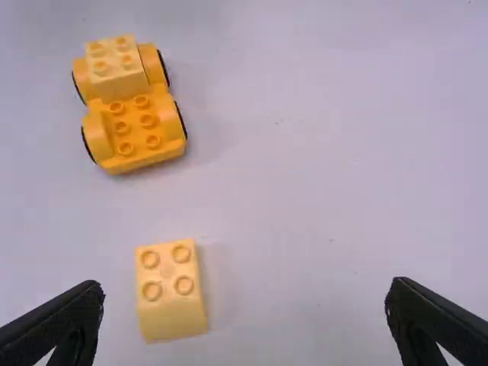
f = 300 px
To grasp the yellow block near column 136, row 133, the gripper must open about 5.5 centimeters.
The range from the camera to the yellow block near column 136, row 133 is 18.7 centimeters.
